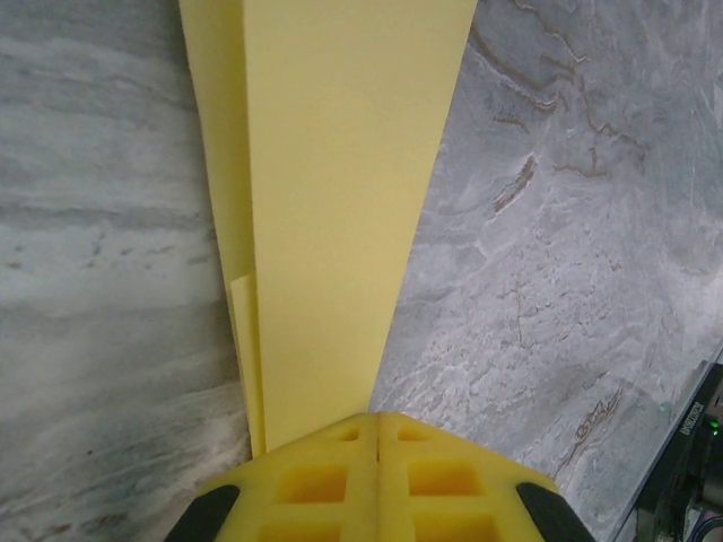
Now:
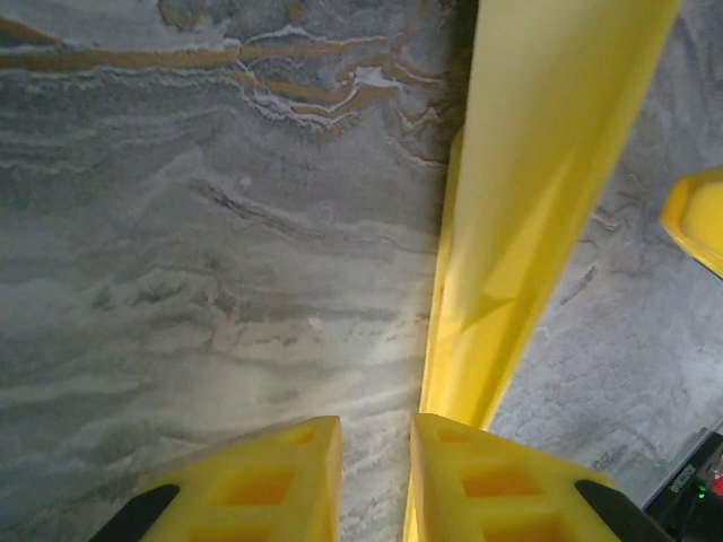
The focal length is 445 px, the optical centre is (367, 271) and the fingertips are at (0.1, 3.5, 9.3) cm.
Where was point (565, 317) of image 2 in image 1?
[505, 229]
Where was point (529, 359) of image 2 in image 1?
[464, 288]
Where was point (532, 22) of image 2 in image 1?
out of view
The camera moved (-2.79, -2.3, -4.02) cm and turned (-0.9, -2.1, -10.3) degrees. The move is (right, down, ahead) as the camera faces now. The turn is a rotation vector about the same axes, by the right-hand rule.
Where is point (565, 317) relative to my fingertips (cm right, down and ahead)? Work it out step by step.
Match in image 1: (505, 229)
Lens distortion: small
With the camera's turn undone = (505, 229) rotated by (0.9, 2.1, 10.3) degrees = (529, 249)
Shift in y = 249 - 317 = -68 px
Pixels from centre = 249 - 271 = -22 px
Depth = (focal length * move down - pixels from centre * move ahead) / shift = (445 * (-2.3) - (-22) * (-4.02)) / (-68) = (-1023.5 - 88.44) / (-68) = -1111.94 / (-68) = 16.4 cm
Right of the camera = (x - centre x) * depth / focal length = (565 - 367) * 16.4 / 445 = 7.3 cm
Down from the camera = (y - centre y) * depth / focal length = (317 - 271) * 16.4 / 445 = 1.7 cm
From the fingertips = (right, down, depth) - fingertips = (7.3, 1.7, 16.4) - (0.1, 3.5, 9.3) = (7.2, -1.8, 7.1) cm
If I closed now, would that point be between the fingertips? no
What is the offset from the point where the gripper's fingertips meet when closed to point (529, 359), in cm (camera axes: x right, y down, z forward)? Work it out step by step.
Match in image 1: (464, 288)
Lens distortion: small
With the camera's turn undone = (464, 288) rotated by (0.9, 2.1, 10.3) degrees = (477, 300)
Shift in y = 300 - 359 = -59 px
Pixels from centre = 300 - 271 = 29 px
Depth = (focal length * move down - pixels from centre * move ahead) / shift = (445 * (-2.3) - 29 * (-4.02)) / (-59) = (-1023.5 - (-116.58)) / (-59) = -906.92 / (-59) = 15.4 cm
Right of the camera = (x - centre x) * depth / focal length = (529 - 367) * 15.4 / 445 = 5.6 cm
Down from the camera = (y - centre y) * depth / focal length = (359 - 271) * 15.4 / 445 = 3.0 cm
From the fingertips = (right, down, depth) - fingertips = (5.6, 3.0, 15.4) - (0.1, 3.5, 9.3) = (5.5, -0.5, 6.1) cm
If I closed now, would that point be between the fingertips? no
